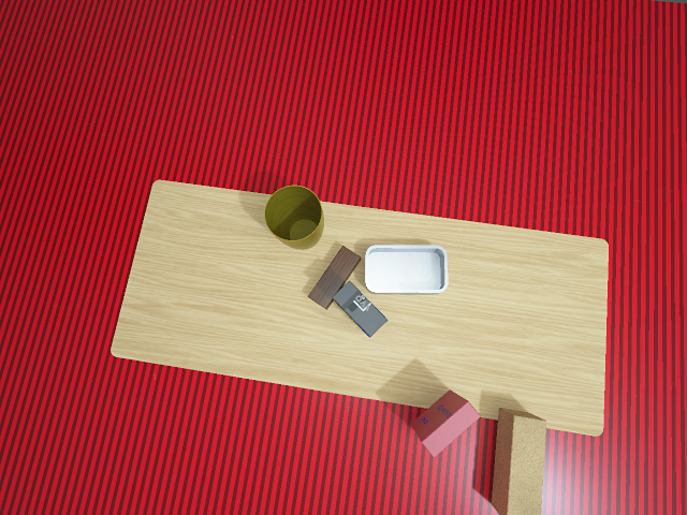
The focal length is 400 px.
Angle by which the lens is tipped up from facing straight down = 11 deg
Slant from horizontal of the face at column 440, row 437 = 0 deg
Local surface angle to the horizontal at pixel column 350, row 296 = 0 deg
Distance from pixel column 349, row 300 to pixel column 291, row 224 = 16.4 centimetres
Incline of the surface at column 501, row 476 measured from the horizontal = 90 deg
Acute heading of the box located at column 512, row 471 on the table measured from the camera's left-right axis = 81 deg
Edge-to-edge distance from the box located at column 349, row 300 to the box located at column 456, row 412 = 12.0 centimetres
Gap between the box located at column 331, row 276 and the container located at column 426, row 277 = 0.6 centimetres
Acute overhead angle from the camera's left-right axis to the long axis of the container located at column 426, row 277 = 1 deg
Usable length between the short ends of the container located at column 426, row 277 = 10.1 centimetres
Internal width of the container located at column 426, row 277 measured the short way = 5.6 centimetres
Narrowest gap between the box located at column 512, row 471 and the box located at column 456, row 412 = 5.0 centimetres
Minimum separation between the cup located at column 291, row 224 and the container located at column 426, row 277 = 6.4 centimetres
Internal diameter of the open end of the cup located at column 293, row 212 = 6.8 centimetres
